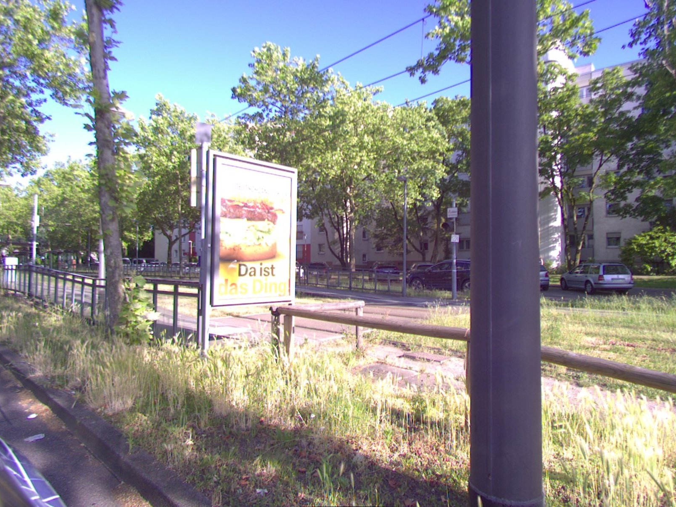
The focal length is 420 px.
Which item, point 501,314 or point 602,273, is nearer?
point 501,314

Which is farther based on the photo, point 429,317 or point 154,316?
point 429,317

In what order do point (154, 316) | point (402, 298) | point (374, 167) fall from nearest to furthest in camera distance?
1. point (154, 316)
2. point (402, 298)
3. point (374, 167)

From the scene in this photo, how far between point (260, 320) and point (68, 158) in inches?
1970

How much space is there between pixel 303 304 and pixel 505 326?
16.9 feet

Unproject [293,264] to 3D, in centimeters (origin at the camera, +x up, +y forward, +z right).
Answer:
(-16, 625, -66)

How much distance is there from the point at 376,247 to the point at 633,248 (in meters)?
23.9

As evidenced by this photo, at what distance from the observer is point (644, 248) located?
104 feet

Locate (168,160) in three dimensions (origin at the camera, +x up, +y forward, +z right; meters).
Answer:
(6.24, 29.47, -11.72)

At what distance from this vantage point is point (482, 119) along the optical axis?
78.1 inches

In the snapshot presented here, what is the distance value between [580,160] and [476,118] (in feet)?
99.4

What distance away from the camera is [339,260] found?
144 ft

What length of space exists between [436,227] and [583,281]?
77.3ft

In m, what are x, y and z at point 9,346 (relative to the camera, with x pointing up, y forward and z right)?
(-1.42, 6.83, -5.20)

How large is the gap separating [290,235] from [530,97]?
4667mm

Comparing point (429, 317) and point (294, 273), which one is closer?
point (294, 273)

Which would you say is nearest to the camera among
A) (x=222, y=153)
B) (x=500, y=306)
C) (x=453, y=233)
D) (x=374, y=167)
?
(x=222, y=153)

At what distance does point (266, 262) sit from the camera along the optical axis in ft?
19.5

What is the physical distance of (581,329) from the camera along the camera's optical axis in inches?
321

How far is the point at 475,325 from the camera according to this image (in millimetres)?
8550

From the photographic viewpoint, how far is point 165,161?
29287 mm

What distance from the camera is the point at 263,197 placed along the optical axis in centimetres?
593

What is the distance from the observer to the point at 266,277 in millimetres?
5940
